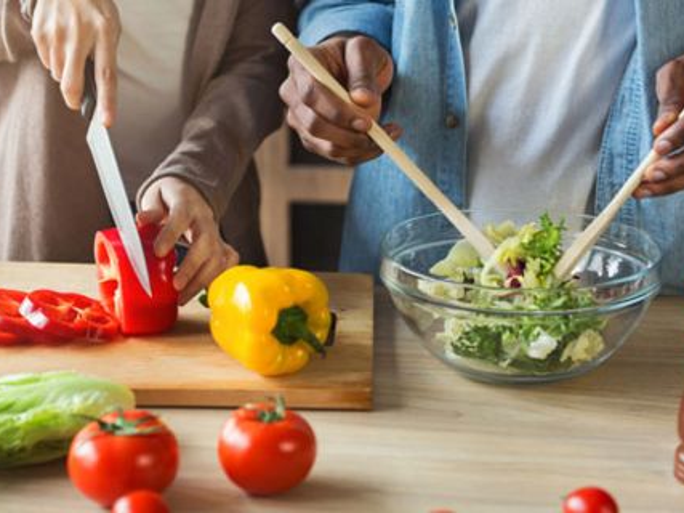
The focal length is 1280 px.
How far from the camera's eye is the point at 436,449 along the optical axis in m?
1.45

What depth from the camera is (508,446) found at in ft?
4.78

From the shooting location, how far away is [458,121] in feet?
6.57

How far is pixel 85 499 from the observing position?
131 centimetres

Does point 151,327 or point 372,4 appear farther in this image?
point 372,4

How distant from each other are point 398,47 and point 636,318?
0.65 metres

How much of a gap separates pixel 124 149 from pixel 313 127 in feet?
1.94

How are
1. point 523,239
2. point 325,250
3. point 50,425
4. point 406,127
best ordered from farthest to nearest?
point 325,250 > point 406,127 > point 523,239 > point 50,425

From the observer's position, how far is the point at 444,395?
62.6 inches

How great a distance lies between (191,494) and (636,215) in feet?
3.08

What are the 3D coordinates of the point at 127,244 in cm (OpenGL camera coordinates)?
(-29, 2, -173)

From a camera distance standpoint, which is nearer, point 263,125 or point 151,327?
point 151,327

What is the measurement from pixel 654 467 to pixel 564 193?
0.70 m

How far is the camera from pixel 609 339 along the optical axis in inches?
62.9

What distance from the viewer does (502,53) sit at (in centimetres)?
199

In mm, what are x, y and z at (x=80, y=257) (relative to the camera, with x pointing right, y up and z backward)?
(-466, -1, -2280)

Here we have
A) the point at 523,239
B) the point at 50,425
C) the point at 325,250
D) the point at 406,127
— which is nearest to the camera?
the point at 50,425

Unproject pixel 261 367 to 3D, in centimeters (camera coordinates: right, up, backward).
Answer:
(-10, -14, -159)

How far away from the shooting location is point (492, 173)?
2040 millimetres

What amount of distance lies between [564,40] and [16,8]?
2.79 ft

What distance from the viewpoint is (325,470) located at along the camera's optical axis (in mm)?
1395

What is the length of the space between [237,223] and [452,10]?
61cm

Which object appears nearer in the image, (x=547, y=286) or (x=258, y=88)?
(x=547, y=286)
